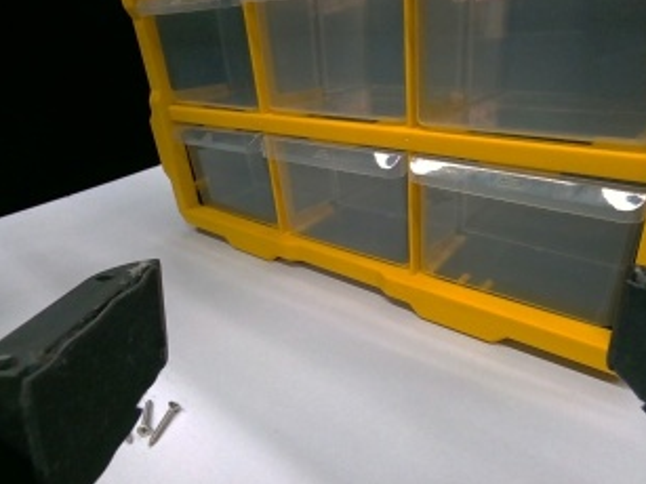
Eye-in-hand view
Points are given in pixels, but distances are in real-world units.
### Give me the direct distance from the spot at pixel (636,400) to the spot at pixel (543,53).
17.0 cm

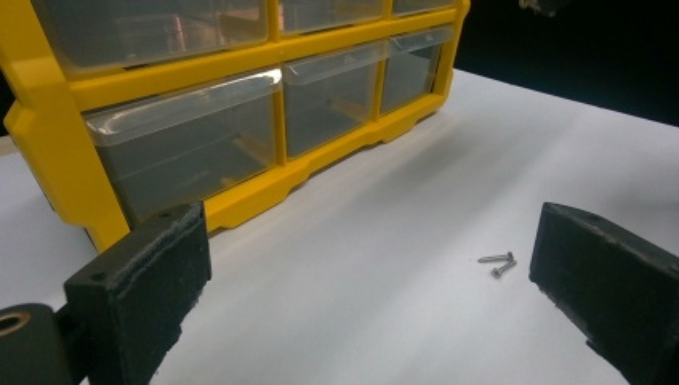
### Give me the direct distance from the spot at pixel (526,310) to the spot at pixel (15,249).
33.5 cm

